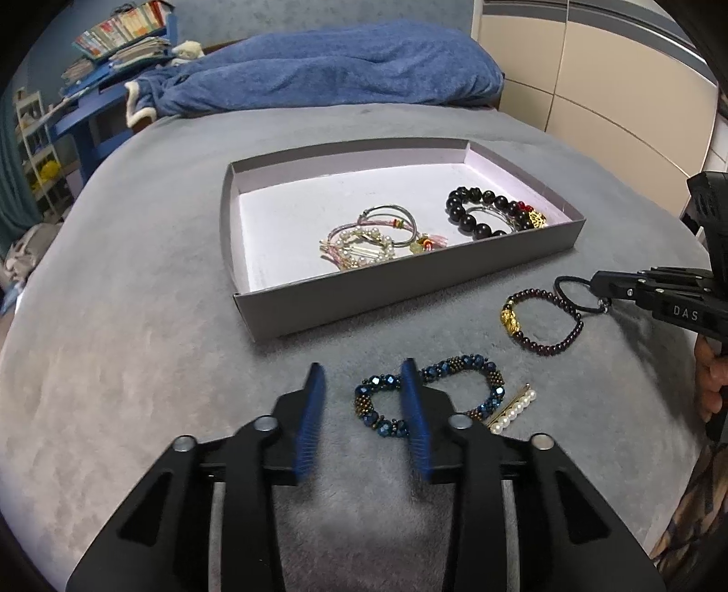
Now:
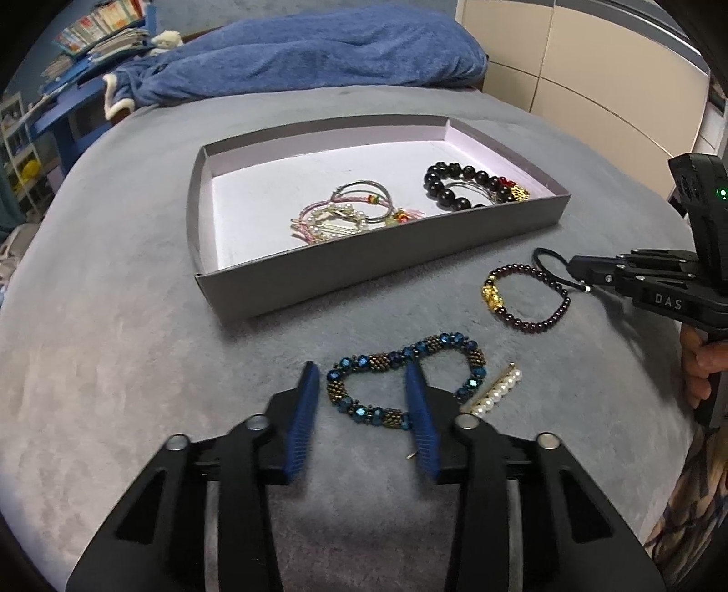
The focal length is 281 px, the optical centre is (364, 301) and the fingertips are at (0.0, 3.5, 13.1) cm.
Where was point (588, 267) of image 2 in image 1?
[611, 282]
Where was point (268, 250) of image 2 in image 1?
[300, 272]
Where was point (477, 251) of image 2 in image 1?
[497, 276]
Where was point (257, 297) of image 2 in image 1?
[291, 316]
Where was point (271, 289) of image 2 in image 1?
[304, 310]
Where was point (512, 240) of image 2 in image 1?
[529, 265]
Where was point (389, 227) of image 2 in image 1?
[415, 254]
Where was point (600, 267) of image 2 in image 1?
[622, 281]
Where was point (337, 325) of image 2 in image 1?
[366, 345]
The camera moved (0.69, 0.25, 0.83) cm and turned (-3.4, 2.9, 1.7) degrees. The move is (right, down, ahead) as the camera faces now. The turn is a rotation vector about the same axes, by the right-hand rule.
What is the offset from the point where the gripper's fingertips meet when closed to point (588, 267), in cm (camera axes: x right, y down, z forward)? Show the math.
Match in image 1: (611, 282)
Lens distortion: too large to triangulate
Estimated depth ≈ 15.9 cm
Right of the camera ≈ 16.8 cm
Down from the camera ≈ -2.5 cm
Offset = (right, down, depth) - fingertips = (16.8, -2.5, 15.9) - (0.0, 3.5, 13.1) = (16.8, -6.0, 2.8) cm
Between the fingers? no
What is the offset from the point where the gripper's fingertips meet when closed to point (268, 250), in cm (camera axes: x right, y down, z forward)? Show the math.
Match in image 1: (300, 272)
Lens distortion: too large to triangulate
Estimated depth ≈ 16.1 cm
Right of the camera ≈ -5.8 cm
Down from the camera ≈ -3.1 cm
Offset = (right, down, depth) - fingertips = (-5.8, -3.1, 16.1) - (0.0, 3.5, 13.1) = (-5.8, -6.6, 3.0) cm
Between the fingers? no
